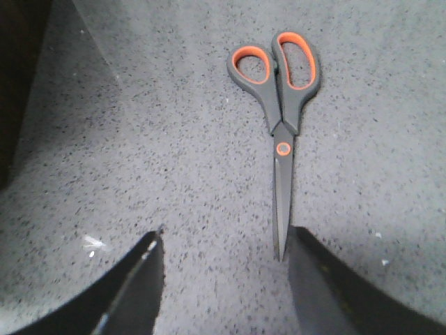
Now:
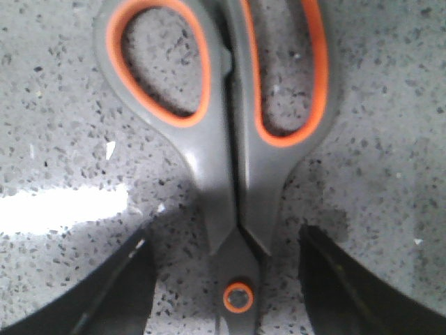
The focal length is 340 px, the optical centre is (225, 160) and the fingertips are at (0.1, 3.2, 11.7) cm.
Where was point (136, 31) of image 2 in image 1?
[240, 63]
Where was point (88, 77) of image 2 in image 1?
[221, 77]
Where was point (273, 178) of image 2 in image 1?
[296, 102]
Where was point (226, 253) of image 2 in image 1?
[277, 131]
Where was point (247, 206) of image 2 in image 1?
[285, 111]
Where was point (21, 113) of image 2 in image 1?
[194, 89]
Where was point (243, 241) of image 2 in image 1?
[284, 126]
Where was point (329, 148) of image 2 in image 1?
[321, 98]
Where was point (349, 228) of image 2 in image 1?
[335, 130]
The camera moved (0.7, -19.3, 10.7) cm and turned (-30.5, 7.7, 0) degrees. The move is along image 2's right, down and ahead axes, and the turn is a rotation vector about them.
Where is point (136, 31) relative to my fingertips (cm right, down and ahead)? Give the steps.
Same point in image 1: (240, 63)
Lens distortion: small
Without the rotation = (240, 63) rotated by (30.5, -7.7, 0) degrees = (190, -199)
Shift in y = -199 - 31 = -230 px
Pixels from centre = -199 - 160 = -359 px
Depth = (focal length · move down - pixels from centre · move ahead) / shift = (340 · (-19.3) - (-359) · 10.7) / (-230) = (-6562 - (-3841.3)) / (-230) = -2720.7 / (-230) = 11.8 cm
Right of the camera = (x - centre x) · depth / focal length = (136 - 225) · 11.8 / 340 = -3.1 cm
Down from the camera = (y - centre y) · depth / focal length = (31 - 160) · 11.8 / 340 = -4.5 cm
From the fingertips = (right, down, depth) - fingertips = (-3.1, -4.5, 11.8) - (0.1, 3.2, 11.7) = (-3.2, -7.7, 0.1) cm
Is that point where the fingertips would close? no
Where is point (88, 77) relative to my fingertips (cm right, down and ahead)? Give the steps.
Same point in image 1: (221, 77)
Lens distortion: small
Without the rotation = (221, 77) rotated by (30.5, -7.7, 0) degrees = (164, -174)
Shift in y = -174 - 77 = -251 px
Pixels from centre = -174 - 160 = -334 px
Depth = (focal length · move down - pixels from centre · move ahead) / shift = (340 · (-19.3) - (-334) · 10.7) / (-251) = (-6562 - (-3573.8)) / (-251) = -2988.2 / (-251) = 11.9 cm
Right of the camera = (x - centre x) · depth / focal length = (88 - 225) · 11.9 / 340 = -4.8 cm
Down from the camera = (y - centre y) · depth / focal length = (77 - 160) · 11.9 / 340 = -2.9 cm
From the fingertips = (right, down, depth) - fingertips = (-4.8, -2.9, 11.9) - (0.1, 3.2, 11.7) = (-4.9, -6.1, 0.2) cm
Is that point where the fingertips would close? no
